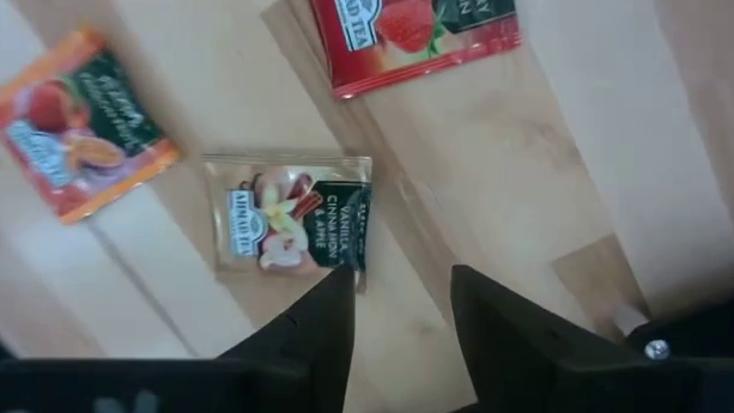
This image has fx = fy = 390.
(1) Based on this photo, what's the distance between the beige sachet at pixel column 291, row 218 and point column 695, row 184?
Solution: 169 mm
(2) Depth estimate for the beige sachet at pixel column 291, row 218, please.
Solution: 178 mm
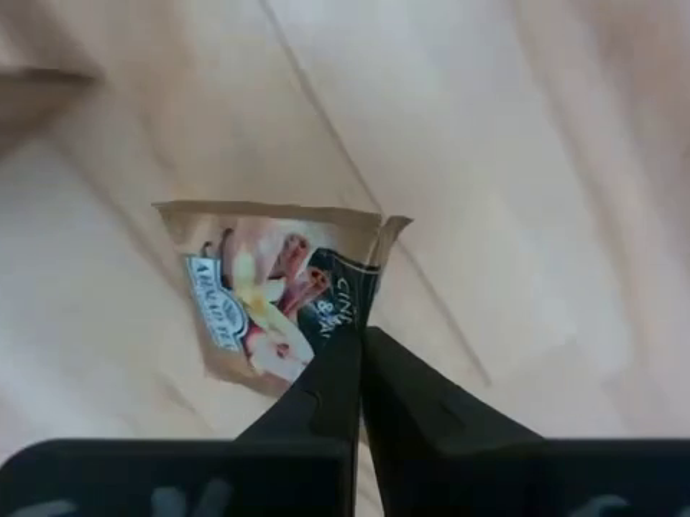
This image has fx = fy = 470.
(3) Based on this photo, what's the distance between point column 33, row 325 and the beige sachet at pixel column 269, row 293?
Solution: 85 mm
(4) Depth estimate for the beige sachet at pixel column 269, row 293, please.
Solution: 136 mm
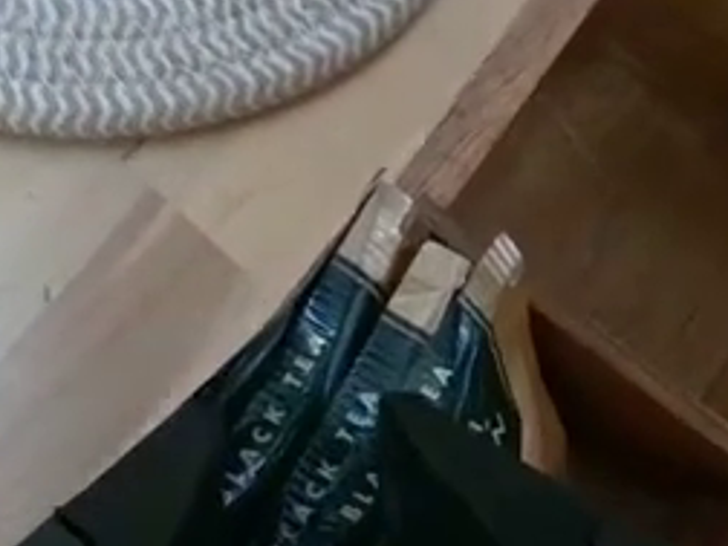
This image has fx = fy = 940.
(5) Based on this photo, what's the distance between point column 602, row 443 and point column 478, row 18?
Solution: 95 mm
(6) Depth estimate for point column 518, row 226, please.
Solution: 189 mm
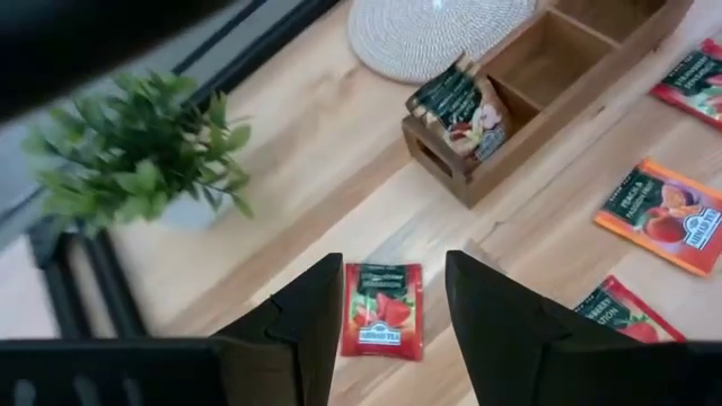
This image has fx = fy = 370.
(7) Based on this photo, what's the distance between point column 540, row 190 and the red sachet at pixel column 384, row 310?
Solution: 162 mm
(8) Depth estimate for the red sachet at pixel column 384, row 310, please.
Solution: 297 mm
